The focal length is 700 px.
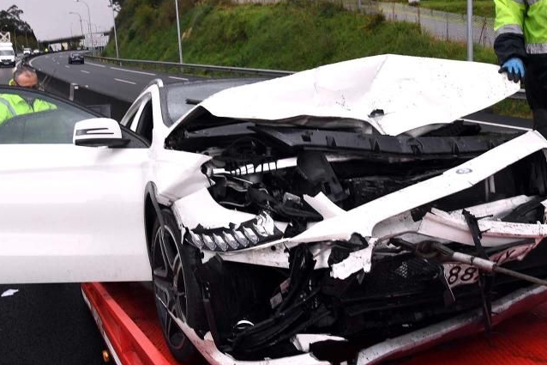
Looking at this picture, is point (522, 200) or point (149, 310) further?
point (149, 310)

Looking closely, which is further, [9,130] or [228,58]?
[228,58]

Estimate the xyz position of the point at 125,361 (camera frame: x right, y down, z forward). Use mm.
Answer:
(-685, 830, 3244)

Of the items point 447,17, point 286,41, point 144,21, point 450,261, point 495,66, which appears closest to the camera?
point 450,261

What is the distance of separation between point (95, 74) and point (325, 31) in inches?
629

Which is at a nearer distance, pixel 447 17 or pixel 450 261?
pixel 450 261

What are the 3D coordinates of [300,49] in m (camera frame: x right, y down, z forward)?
(1.44, -7.09, 37.10)

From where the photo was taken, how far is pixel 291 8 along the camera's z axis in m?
44.1

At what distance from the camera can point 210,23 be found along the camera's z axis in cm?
5405

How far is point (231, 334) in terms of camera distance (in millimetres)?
2946

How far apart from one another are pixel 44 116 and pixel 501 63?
297 cm

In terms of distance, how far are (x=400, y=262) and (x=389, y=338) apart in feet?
1.24

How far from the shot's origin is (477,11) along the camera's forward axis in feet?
108

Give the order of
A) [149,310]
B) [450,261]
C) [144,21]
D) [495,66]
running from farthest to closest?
[144,21] → [149,310] → [495,66] → [450,261]

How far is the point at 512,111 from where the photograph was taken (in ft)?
50.0

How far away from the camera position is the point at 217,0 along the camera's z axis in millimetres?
58406

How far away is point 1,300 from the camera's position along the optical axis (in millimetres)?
5792

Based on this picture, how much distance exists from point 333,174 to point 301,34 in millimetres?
36616

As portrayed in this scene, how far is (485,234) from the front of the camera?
2.86 metres

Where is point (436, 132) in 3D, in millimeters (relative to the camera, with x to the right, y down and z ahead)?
(824, -251, 3502)

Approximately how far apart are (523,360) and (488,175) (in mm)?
917

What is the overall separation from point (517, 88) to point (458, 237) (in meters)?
1.22

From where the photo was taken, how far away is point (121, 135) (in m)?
4.15
